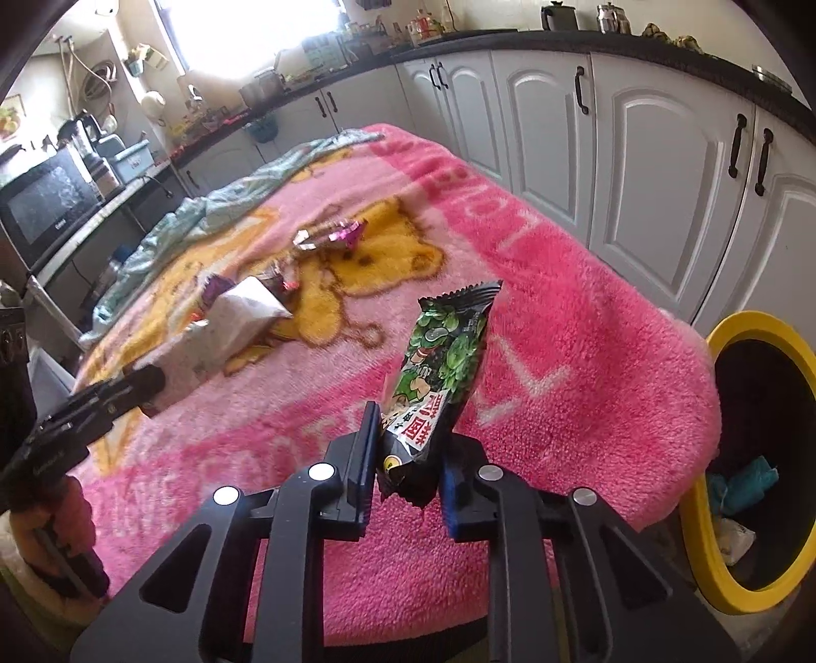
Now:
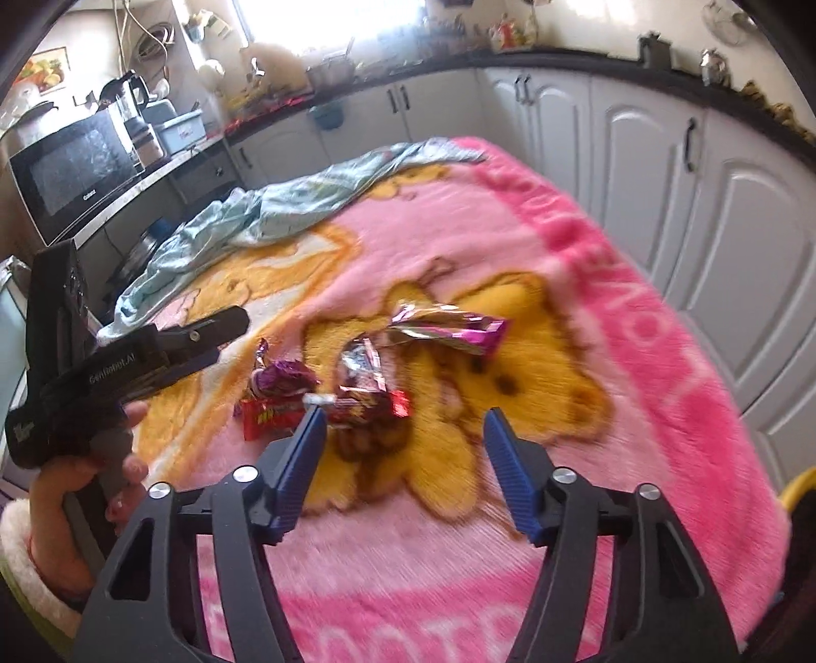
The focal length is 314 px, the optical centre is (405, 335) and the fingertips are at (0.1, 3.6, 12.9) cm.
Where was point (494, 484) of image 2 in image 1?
[353, 317]
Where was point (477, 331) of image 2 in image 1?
[342, 232]
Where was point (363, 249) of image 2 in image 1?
[281, 215]
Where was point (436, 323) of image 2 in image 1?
[318, 237]
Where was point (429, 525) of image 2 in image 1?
[308, 352]
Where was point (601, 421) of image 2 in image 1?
[437, 266]
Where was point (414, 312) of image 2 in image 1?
[305, 235]
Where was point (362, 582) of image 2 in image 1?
[263, 405]
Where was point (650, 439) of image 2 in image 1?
[483, 271]
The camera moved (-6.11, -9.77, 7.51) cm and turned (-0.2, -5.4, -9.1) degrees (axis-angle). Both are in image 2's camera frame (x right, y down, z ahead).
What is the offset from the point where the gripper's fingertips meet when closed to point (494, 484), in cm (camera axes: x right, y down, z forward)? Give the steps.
Match in image 1: (353, 317)
Lens distortion: too large to triangulate
Estimated depth ≈ 14.9 cm
Right of the camera ≈ 4.8 cm
Down from the camera ≈ 8.0 cm
From the fingertips = (right, down, depth) - fingertips = (4.8, 8.0, 14.9) - (0.1, 3.6, 12.9) = (4.7, 4.4, 2.0) cm
Between the fingers? no
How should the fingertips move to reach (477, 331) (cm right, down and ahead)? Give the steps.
Match in image 1: (342, 232)
Lens distortion: too large to triangulate
Estimated depth ≈ 19.7 cm
Right of the camera = (x - centre x) * depth / focal length = (477 - 405) * 19.7 / 314 = 4.5 cm
Down from the camera = (y - centre y) * depth / focal length = (331 - 335) * 19.7 / 314 = -0.3 cm
From the fingertips = (right, down, depth) - fingertips = (4.5, -0.3, 19.7) - (0.1, 3.6, 12.9) = (4.4, -3.9, 6.8) cm
Between the fingers? no
